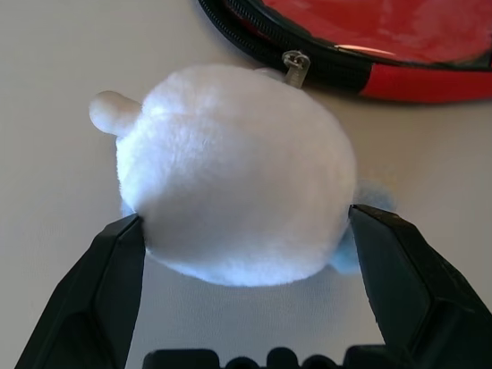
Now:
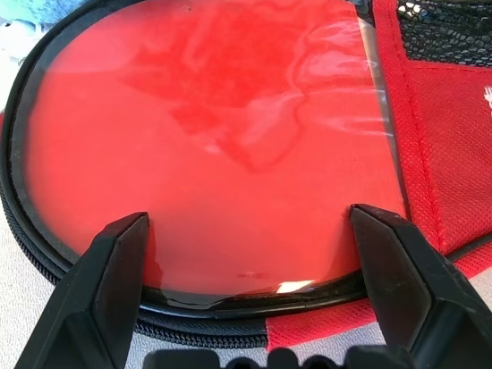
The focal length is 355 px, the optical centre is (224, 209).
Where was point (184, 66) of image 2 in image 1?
out of view
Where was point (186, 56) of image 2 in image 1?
out of view
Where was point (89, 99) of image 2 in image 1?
out of view
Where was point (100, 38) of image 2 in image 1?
out of view
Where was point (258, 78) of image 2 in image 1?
out of view
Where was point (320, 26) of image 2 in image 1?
out of view
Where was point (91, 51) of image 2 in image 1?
out of view
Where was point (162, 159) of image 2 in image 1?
out of view
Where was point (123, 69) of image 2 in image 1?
out of view
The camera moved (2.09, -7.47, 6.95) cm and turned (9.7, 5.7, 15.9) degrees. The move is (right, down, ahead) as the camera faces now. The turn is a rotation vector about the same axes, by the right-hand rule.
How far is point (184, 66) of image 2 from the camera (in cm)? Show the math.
Match in image 1: out of view, so can't triangulate
Depth by eye ≈ 16.3 cm
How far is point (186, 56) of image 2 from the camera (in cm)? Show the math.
Match in image 1: out of view, so can't triangulate
Depth by eye ≈ 16.6 cm
